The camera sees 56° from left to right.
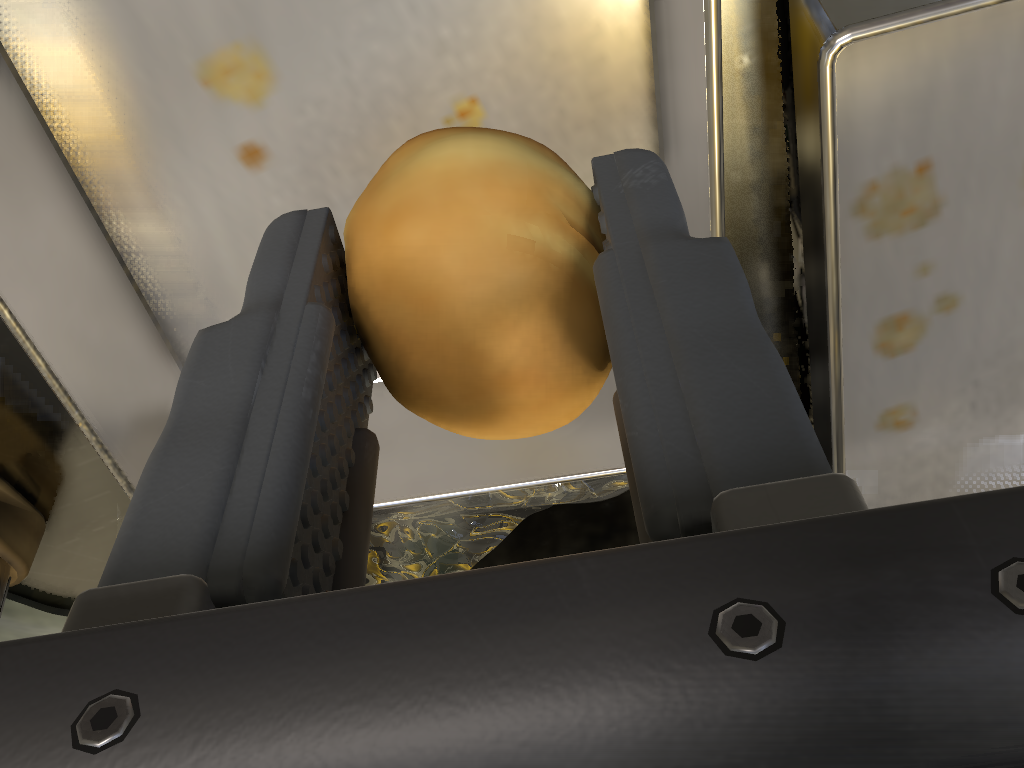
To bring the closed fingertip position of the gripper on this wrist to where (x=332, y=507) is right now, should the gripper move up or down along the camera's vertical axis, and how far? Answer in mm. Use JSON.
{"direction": "down", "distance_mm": 35}

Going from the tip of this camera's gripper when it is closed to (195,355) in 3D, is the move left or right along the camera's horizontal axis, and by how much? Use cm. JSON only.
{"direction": "left", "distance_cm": 3.3}

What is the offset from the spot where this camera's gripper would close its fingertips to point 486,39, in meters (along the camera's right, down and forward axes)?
(-0.001, -0.068, 0.092)

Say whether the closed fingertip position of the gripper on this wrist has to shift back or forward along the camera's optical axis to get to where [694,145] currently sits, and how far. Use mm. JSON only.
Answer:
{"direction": "forward", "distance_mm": 73}

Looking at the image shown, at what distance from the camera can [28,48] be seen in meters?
0.24

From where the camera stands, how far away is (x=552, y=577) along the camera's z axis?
6.7 centimetres

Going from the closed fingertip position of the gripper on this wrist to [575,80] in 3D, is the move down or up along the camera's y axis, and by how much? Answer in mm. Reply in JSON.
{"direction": "up", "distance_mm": 60}

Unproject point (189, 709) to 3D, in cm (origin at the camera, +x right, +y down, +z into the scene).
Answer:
(-2.2, 2.2, 6.4)

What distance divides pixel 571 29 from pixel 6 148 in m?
0.14

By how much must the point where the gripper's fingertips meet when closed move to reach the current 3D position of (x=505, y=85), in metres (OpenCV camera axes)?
(0.004, -0.059, 0.100)

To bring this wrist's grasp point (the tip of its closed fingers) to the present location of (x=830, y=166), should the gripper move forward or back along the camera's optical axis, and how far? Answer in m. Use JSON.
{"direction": "forward", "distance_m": 0.062}

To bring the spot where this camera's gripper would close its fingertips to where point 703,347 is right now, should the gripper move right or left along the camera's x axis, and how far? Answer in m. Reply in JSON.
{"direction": "right", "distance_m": 0.026}

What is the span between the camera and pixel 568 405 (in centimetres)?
14.0

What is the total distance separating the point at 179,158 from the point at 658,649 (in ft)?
0.79

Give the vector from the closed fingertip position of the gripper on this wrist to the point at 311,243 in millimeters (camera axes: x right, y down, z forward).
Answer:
(-23, 0, -16)

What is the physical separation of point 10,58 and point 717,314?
21.6 centimetres

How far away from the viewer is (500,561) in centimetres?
40.1

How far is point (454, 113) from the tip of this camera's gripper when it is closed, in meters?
0.12

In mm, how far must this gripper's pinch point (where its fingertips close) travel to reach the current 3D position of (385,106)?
120

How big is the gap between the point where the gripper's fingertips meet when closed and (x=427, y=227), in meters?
0.03
